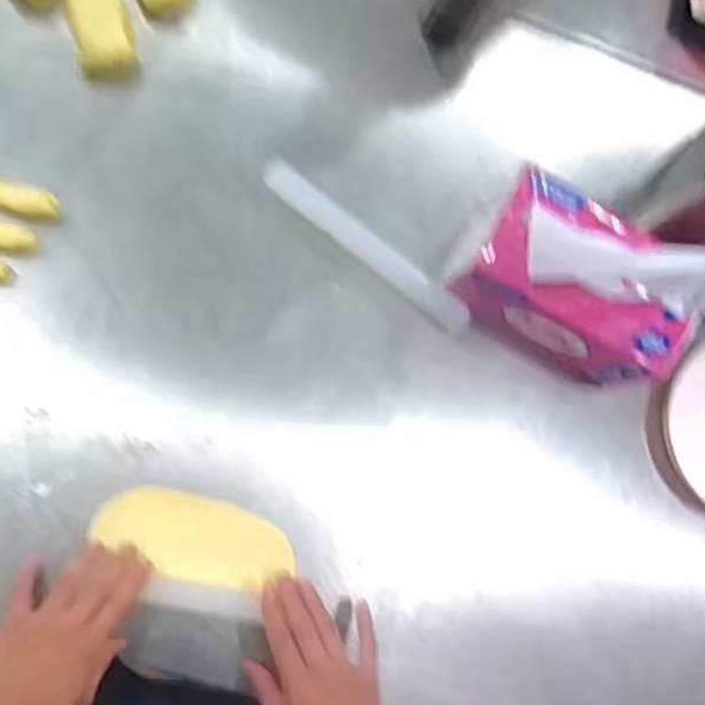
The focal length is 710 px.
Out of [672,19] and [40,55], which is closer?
[40,55]

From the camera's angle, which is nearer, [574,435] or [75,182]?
[75,182]

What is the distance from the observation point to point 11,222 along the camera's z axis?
0.587 meters

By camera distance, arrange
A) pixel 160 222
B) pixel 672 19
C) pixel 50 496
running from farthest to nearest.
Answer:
pixel 672 19, pixel 160 222, pixel 50 496

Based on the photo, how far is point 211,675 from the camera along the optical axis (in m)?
0.560

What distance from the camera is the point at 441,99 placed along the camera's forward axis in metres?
0.740

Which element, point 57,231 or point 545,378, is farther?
point 545,378

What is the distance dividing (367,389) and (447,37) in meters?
0.341

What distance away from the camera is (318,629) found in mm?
548

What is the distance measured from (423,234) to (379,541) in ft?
0.927

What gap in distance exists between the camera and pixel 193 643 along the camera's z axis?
0.564 metres

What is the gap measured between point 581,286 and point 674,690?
1.258ft

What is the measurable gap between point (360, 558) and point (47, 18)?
547mm

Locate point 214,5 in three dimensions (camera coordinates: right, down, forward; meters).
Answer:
(-0.129, -0.309, 0.682)

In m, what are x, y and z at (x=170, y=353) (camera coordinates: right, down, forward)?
(-0.159, 0.001, 0.610)

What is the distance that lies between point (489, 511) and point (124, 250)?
1.310ft

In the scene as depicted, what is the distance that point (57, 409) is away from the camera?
0.581 m

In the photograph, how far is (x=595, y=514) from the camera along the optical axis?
679 mm

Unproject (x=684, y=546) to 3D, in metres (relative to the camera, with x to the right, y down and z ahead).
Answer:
(0.307, 0.186, 0.697)

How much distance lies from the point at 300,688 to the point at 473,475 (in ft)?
0.814

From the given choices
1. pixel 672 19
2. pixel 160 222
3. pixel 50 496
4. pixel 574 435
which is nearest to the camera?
pixel 50 496

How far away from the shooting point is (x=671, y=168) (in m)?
0.746

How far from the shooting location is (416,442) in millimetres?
649
